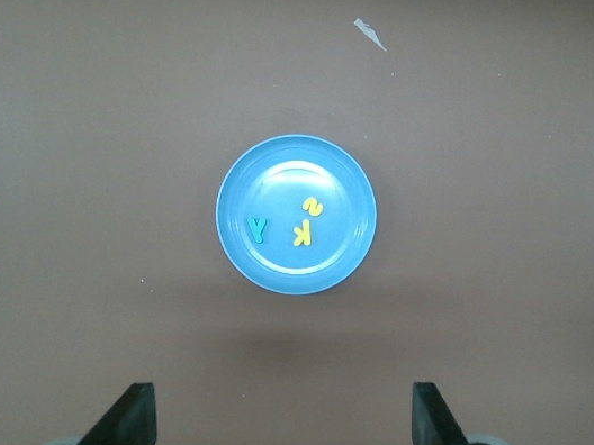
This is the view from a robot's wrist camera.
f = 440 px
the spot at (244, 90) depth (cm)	55.5
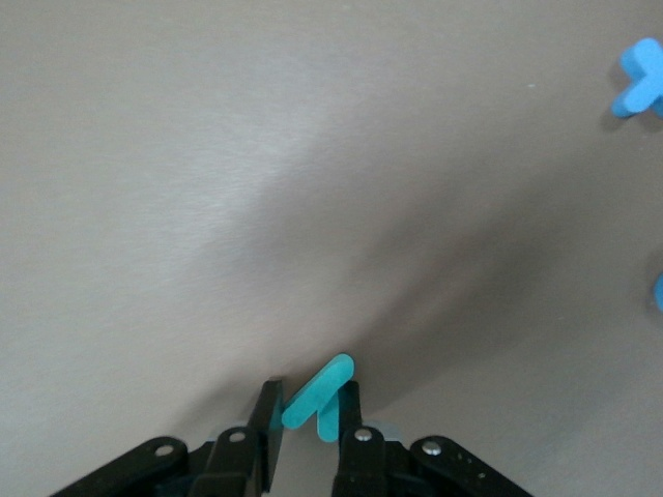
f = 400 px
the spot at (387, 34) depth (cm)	14.2
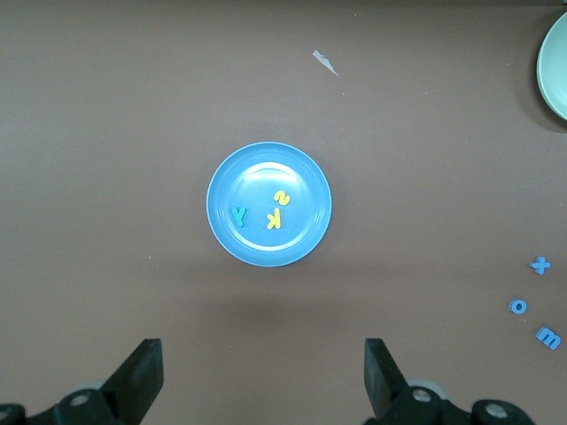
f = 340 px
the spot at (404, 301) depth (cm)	57.8
